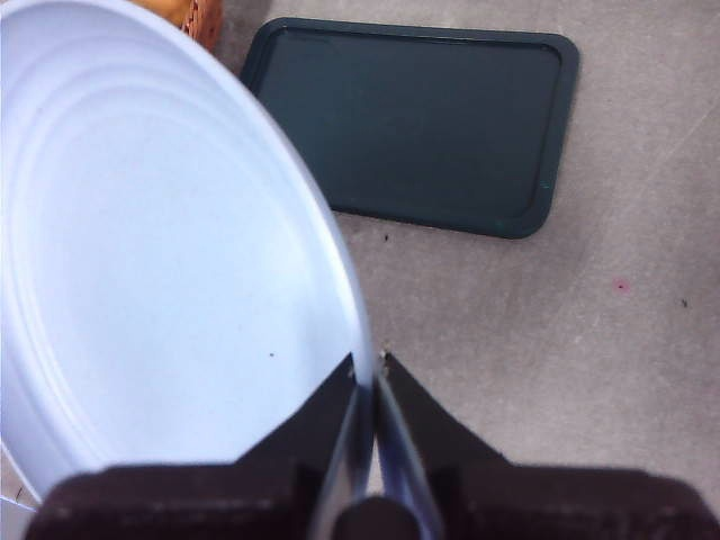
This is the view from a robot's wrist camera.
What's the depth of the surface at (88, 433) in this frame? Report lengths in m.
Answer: 0.210
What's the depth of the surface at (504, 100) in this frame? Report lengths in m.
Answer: 0.385
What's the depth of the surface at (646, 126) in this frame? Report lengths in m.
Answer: 0.358
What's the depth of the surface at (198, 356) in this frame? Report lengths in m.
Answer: 0.184
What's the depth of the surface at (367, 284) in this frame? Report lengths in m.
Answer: 0.369
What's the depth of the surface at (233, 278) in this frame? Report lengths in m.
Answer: 0.167
